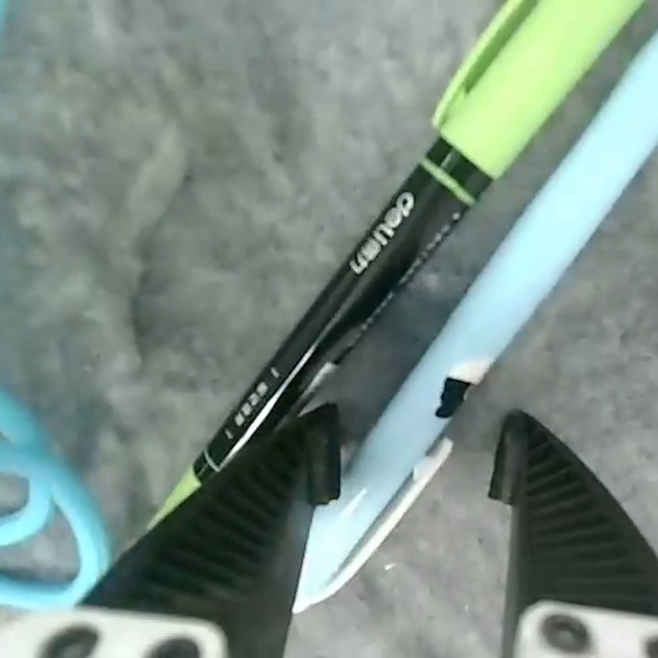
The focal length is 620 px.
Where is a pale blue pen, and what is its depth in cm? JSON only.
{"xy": [400, 455], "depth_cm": 11.5}
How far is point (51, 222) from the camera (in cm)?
11.0
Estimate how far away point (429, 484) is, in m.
0.126
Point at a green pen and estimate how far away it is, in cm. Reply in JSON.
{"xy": [535, 51], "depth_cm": 9.6}
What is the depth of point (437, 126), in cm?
10.4
